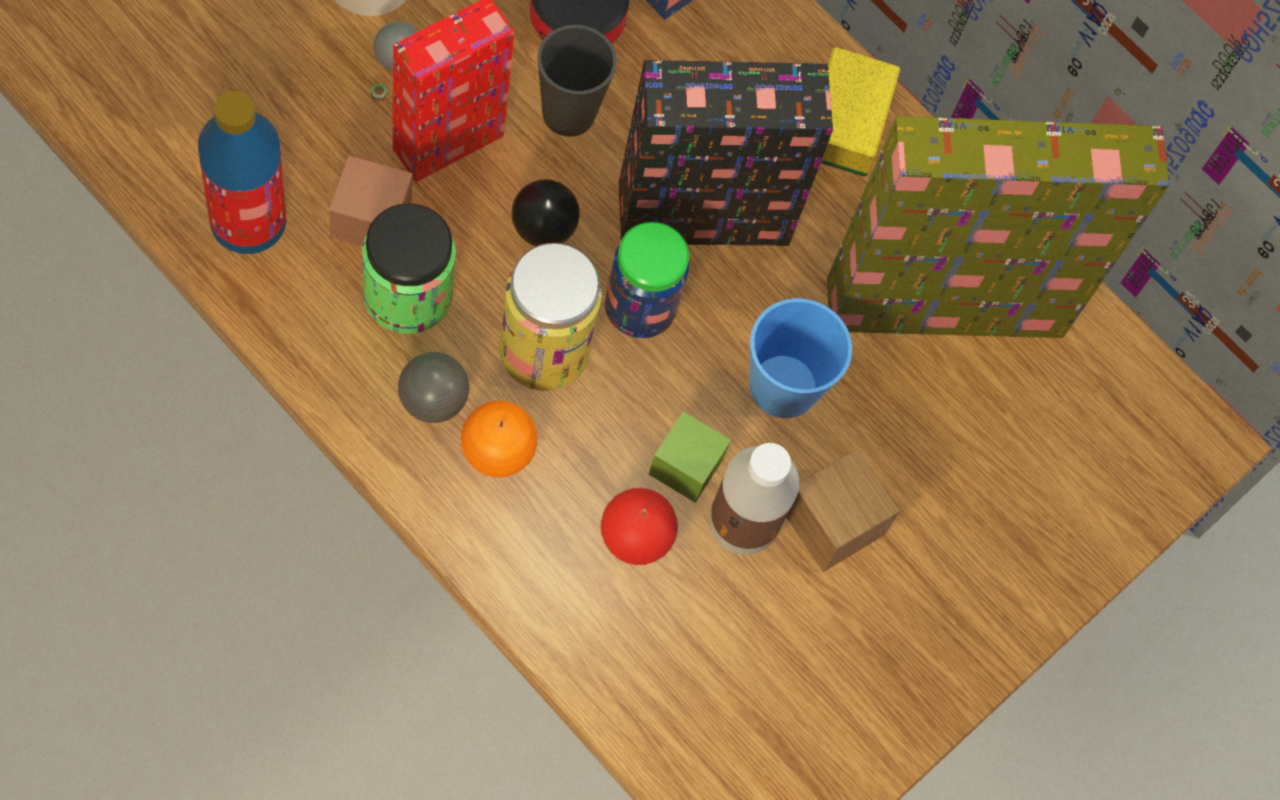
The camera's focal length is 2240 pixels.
Camera distance of the box at (725, 149)? (in m) Answer in JSON.
Answer: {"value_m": 1.73}
how wide the box at (725, 149) is? (in m) Answer in JSON.
Answer: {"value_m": 0.16}
Would the cube at (841, 510) go between two walls 0.11 m apart? Answer in JSON.
Answer: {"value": true}
How far does the cube at (841, 510) lie from the point of view of this shot? (in m) Answer in JSON.
Answer: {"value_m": 1.74}
